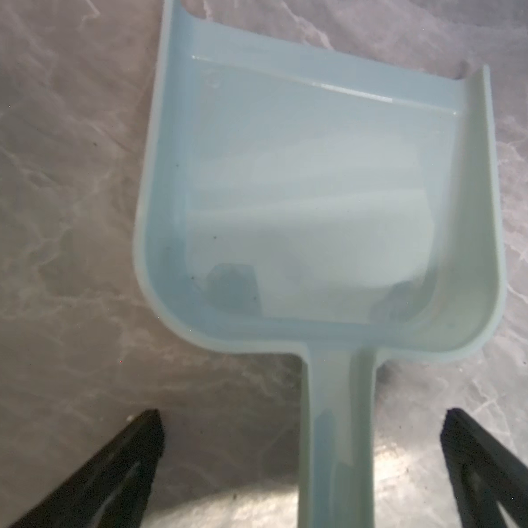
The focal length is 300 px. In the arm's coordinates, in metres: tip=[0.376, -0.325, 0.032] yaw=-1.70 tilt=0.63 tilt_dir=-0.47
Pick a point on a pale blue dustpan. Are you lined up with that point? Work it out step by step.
Pale blue dustpan: pixel (303, 181)
Where the gripper would land if lowered vertically: (300, 429)
Offset right in the picture ~ 0.005 m
Offset up in the picture ~ 0.081 m
Picture right, in the arm's axes = (cos(yaw), sin(yaw)) = (cos(-1.70), sin(-1.70)) = (-0.129, -0.992)
Picture up, in the arm's axes = (-sin(yaw), cos(yaw)) = (0.992, -0.129)
Move = offset right * picture right + offset up * picture up = 0.005 * (-0.129, -0.992) + 0.081 * (0.992, -0.129) = (0.080, -0.015) m
New position = tip + move = (0.376, -0.325) + (0.080, -0.015) = (0.456, -0.340) m
Distance to move = sqrt(0.080**2 + (-0.015)**2) = 0.081 m
Lined up (within 0.02 m)? 0.081 >= 0.02, so no
